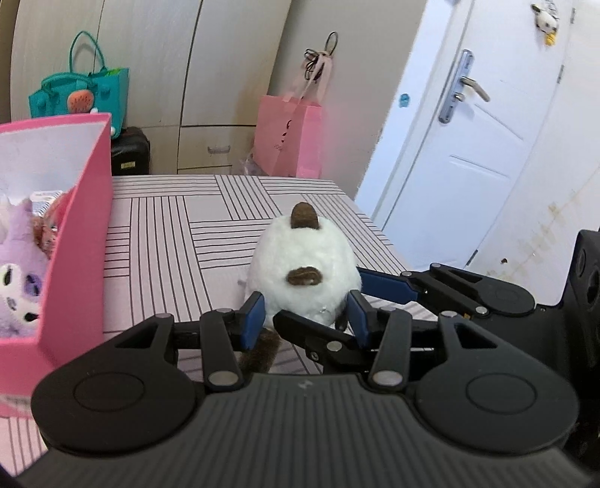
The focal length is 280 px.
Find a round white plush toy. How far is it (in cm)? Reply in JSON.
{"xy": [304, 268], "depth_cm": 15.3}
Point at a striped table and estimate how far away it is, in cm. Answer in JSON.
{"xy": [180, 233], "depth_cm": 29.4}
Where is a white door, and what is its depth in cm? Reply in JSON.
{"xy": [469, 131], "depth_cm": 71.3}
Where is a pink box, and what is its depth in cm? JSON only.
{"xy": [81, 240], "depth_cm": 14.4}
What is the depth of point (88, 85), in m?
0.515
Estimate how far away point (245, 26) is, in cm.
81.8
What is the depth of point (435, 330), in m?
0.089
